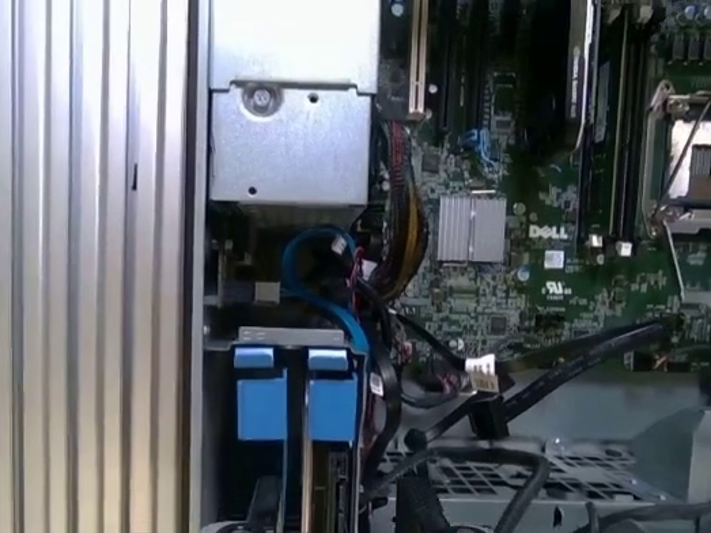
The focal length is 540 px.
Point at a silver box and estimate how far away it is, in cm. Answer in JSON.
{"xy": [299, 150], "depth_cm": 21.0}
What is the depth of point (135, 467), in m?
0.388
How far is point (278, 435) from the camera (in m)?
0.228
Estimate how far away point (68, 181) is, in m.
0.373
